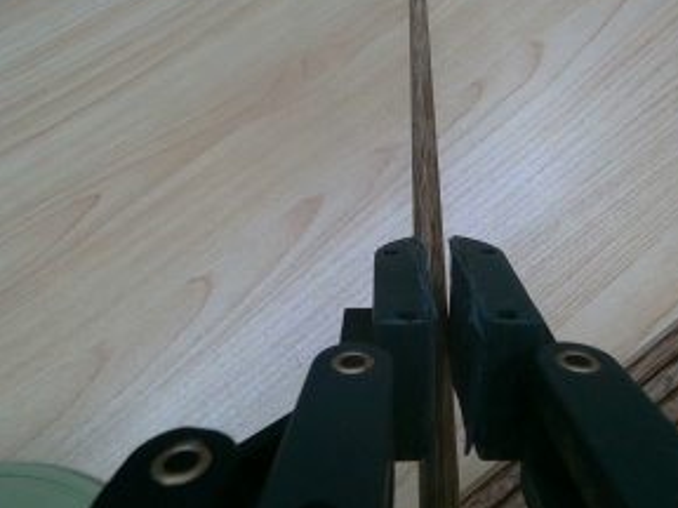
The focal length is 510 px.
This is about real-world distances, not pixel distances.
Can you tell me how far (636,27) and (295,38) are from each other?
149 millimetres

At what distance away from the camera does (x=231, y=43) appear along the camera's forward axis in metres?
0.241

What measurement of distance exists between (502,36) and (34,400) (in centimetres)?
22.9

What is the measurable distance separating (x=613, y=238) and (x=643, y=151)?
0.040 meters

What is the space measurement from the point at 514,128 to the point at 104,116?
176mm

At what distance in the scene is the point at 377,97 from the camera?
0.213 meters

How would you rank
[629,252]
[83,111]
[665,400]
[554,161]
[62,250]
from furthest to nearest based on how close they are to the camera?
[83,111] → [62,250] → [554,161] → [629,252] → [665,400]

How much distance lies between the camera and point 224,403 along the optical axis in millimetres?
170

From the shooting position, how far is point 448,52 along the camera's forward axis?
0.217m

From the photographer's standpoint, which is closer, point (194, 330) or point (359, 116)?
point (194, 330)

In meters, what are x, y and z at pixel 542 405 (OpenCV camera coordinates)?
(0.028, 0.021, 0.067)

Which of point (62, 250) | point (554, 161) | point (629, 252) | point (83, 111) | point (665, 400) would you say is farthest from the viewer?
point (83, 111)

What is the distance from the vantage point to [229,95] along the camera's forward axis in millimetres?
228

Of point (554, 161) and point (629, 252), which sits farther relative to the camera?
point (554, 161)

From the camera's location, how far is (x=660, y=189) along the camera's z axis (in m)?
0.173

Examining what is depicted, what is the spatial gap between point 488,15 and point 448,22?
1.8cm

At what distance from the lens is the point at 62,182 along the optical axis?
8.74 inches

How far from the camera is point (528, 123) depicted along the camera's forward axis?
19.5 cm

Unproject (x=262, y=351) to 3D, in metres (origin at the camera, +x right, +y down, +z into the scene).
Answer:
(-0.025, 0.033, 0.175)

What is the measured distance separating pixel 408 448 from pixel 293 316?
103mm

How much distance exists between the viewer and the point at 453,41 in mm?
219

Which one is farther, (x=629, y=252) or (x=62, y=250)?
(x=62, y=250)

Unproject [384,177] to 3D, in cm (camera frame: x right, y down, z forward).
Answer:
(1.8, -2.9, 19.5)
